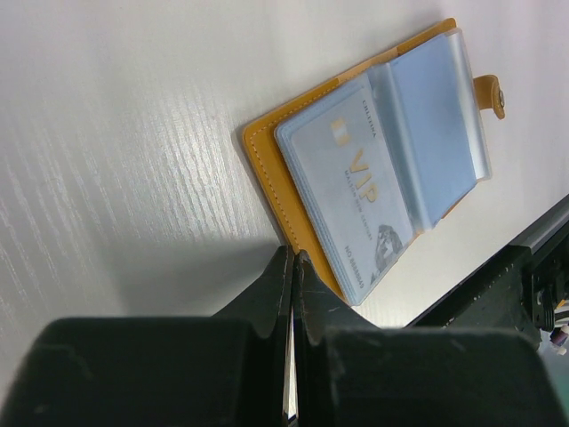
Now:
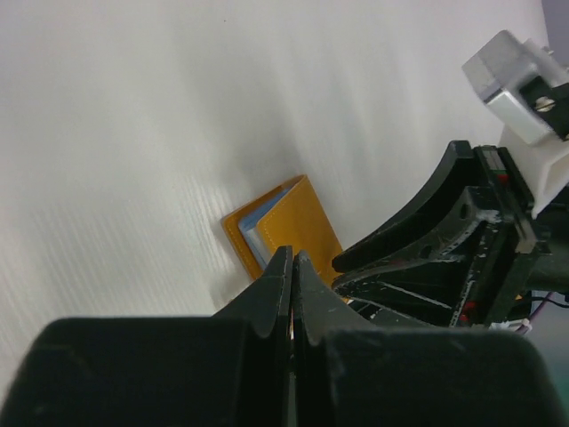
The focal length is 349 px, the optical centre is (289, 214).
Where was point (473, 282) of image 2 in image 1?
moved
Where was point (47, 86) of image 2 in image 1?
out of view
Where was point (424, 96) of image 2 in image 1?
[528, 42]
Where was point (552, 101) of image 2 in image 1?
moved
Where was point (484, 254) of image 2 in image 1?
moved
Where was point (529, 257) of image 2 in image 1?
moved
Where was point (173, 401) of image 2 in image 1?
on the gripper
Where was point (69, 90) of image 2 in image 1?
out of view
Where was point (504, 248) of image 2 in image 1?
moved
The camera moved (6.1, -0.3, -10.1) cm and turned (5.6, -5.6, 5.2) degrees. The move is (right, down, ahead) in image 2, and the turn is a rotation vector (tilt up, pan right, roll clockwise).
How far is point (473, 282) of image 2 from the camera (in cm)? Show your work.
Match in image 1: it moved, so can't triangulate
Depth by eye ≈ 18.5 cm
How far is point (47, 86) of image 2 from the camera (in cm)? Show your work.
Match in image 1: out of view, so can't triangulate
Depth by eye ≈ 19.7 cm
